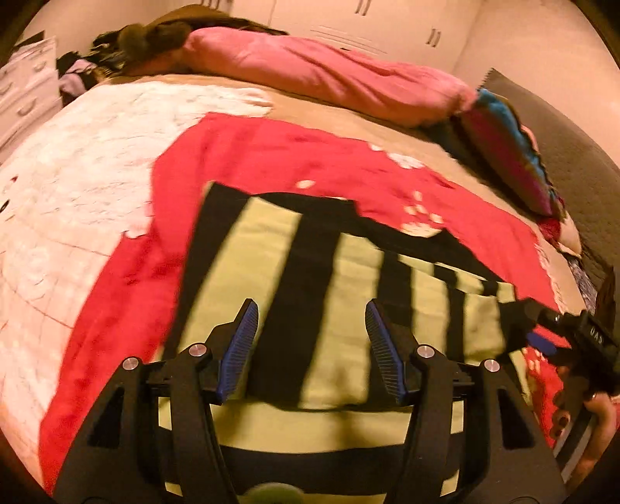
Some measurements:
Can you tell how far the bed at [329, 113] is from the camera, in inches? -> 20.5 in
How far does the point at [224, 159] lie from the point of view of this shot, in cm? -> 25.5 cm
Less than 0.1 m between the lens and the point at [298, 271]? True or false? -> false
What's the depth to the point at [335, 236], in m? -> 0.207 m
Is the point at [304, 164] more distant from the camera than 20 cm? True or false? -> true
